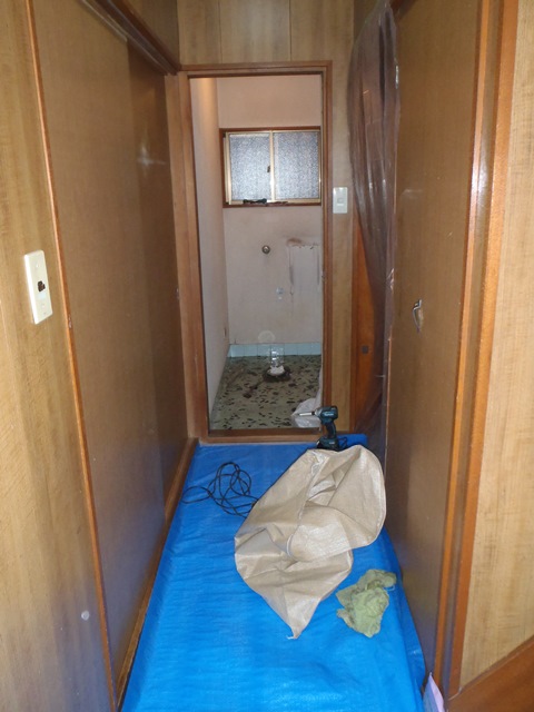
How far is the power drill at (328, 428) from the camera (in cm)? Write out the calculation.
Opposite edges: (322, 406), (322, 449)
Physical span ≈ 22.3 cm
Span in the image = 449 − 406 = 43 px
Focal length ≈ 580 px
Distance from the camera = focal length × physical span / span in the image = 580 × 22.3 / 43 = 300.8 cm
